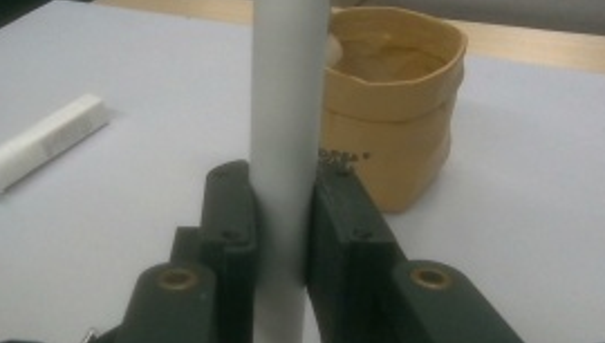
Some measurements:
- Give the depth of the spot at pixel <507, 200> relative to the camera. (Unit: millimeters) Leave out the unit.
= 258
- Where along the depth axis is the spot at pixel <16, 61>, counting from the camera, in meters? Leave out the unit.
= 0.414
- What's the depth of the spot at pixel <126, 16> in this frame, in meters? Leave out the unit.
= 0.470
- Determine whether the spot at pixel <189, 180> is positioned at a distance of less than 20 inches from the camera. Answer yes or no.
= Yes.
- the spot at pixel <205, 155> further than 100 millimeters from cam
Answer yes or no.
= Yes.
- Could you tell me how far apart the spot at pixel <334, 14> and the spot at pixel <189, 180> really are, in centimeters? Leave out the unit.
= 12.2
